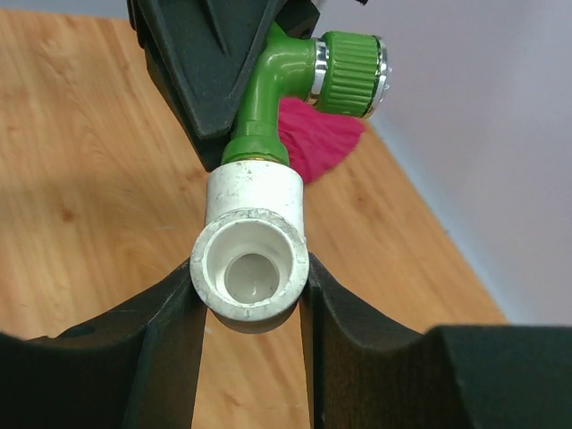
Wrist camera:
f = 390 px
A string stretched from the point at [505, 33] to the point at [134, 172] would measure 0.597 meters.
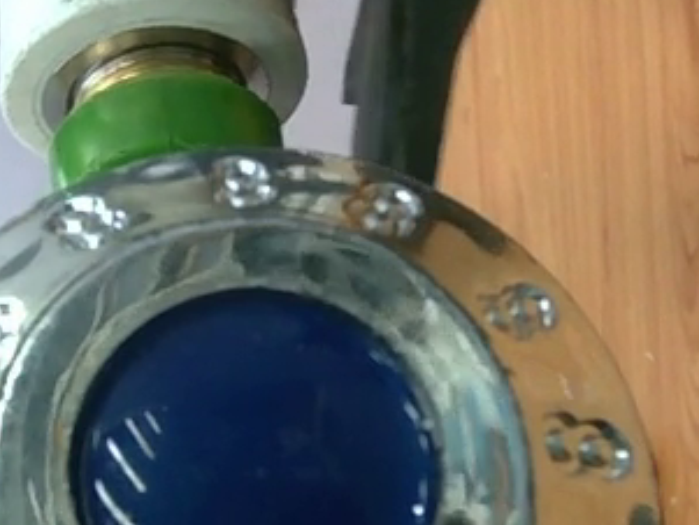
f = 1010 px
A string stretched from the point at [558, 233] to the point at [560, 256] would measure 0.013 meters.
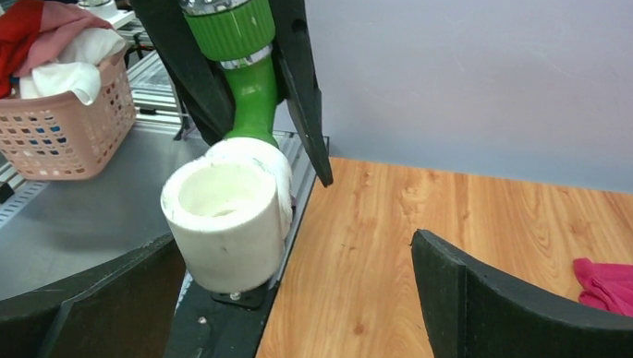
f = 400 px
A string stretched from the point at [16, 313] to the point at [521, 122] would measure 0.761 meters.
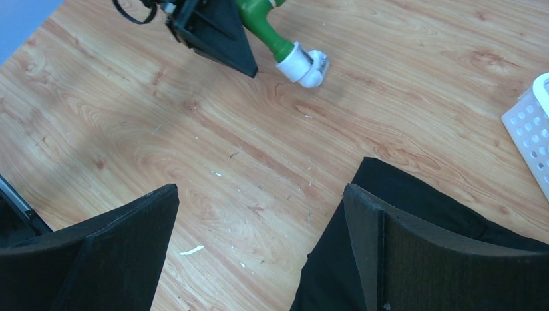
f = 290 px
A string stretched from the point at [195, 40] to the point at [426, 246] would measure 0.269 meters.
